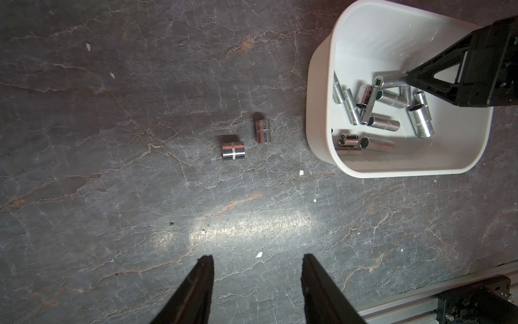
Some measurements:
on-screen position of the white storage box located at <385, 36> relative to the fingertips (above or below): above
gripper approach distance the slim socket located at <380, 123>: 19 centimetres
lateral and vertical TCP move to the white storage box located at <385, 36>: 16 centimetres to the right, 12 centimetres up
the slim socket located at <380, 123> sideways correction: 17 centimetres to the right
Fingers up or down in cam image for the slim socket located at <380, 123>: up
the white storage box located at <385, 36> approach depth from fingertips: 20 centimetres
